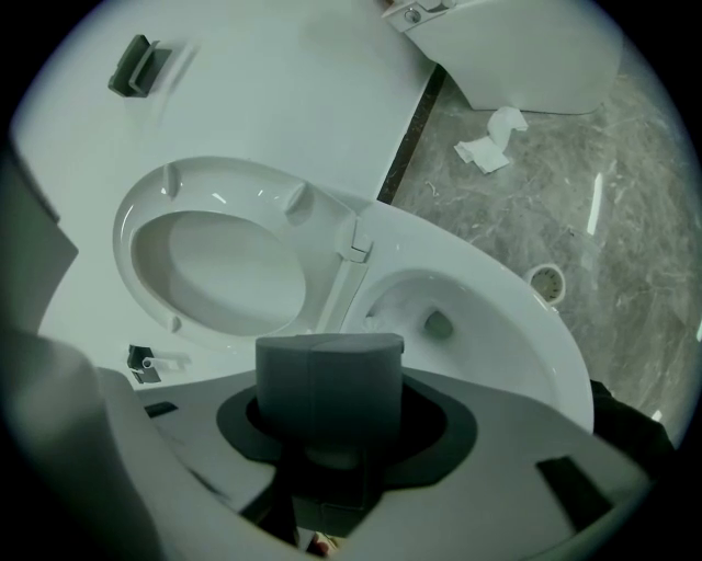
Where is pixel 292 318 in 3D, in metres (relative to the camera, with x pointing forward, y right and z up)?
(0.275, -0.101, -0.067)

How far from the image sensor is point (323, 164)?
0.498 meters

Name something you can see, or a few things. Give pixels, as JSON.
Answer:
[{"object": "bowl", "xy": [516, 340]}]

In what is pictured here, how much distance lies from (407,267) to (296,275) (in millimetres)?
170

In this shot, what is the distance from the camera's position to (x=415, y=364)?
0.360 meters

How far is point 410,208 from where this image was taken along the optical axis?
643 mm

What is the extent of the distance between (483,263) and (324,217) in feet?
0.683

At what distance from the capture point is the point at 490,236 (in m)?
0.406

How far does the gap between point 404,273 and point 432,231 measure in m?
0.070

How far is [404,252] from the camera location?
22.5 centimetres

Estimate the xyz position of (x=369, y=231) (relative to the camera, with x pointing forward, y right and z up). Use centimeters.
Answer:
(27.9, 3.2, 8.4)

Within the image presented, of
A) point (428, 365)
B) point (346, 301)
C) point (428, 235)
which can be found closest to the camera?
point (428, 235)

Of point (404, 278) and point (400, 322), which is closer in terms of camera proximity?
point (404, 278)

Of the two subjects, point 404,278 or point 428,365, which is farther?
point 428,365

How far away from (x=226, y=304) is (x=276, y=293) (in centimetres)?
10.5

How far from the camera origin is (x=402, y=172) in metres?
0.661

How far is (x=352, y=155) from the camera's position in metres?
0.525

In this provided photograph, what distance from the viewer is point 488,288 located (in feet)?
0.456
